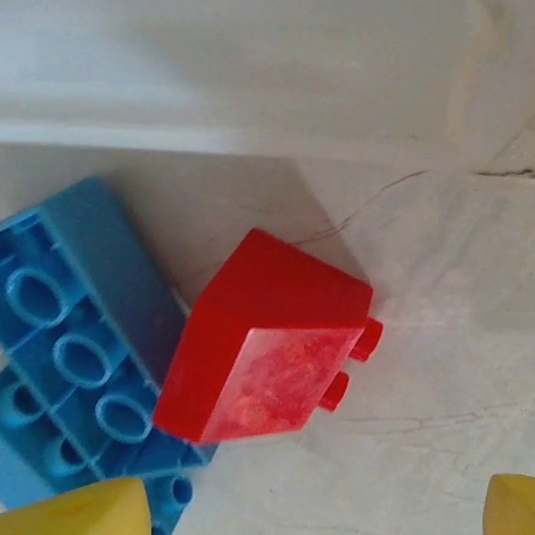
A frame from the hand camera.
- If the image is rotated 180 degrees, which side of the blue legos at (65, 347) does the red lego at (271, 340) end up on: left or right?
- left
- If the red lego at (271, 340) should be pushed away from the blue legos at (65, 347), do the fingers go on its left or right side in the camera image?
- left
